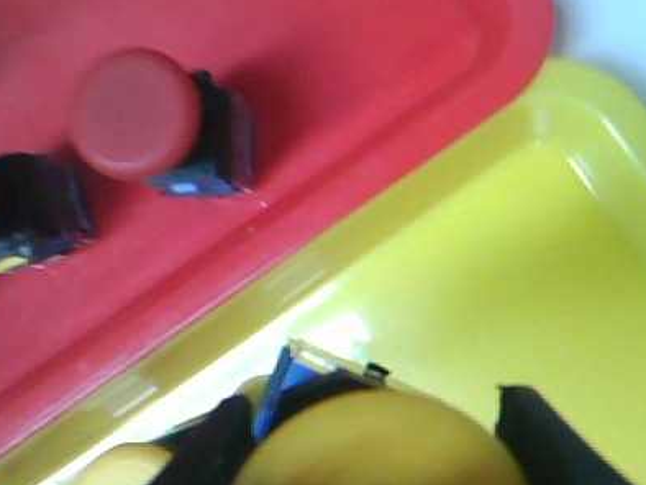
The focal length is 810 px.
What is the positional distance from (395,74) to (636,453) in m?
0.156

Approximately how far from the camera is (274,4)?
11.89 inches

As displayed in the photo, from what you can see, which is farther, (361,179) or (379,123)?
(379,123)

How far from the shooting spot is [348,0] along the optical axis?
297mm

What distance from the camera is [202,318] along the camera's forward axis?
0.274m

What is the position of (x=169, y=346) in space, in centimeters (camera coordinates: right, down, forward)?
(-5.2, 3.5, 27.9)

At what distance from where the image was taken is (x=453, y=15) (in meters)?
0.289

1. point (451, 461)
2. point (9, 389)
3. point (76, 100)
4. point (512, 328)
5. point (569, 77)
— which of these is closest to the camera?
point (451, 461)

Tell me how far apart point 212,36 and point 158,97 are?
0.281 ft

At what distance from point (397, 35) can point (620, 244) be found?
0.358 ft

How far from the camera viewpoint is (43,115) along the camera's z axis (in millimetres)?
317

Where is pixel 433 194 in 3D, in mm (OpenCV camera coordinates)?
(39, -17, 282)

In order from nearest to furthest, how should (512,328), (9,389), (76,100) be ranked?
(76,100) → (512,328) → (9,389)

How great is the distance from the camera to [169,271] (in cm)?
30.4

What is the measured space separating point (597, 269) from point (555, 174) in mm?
36

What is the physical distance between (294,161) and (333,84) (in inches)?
1.25

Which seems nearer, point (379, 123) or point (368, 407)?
point (368, 407)

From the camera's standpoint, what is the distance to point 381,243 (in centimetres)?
29.1

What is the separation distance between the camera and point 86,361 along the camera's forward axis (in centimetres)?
27.9

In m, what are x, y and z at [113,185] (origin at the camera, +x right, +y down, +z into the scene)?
(-0.078, -0.021, 0.310)

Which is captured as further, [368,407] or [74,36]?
[74,36]

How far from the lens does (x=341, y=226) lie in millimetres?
268

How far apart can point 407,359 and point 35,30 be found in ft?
0.623
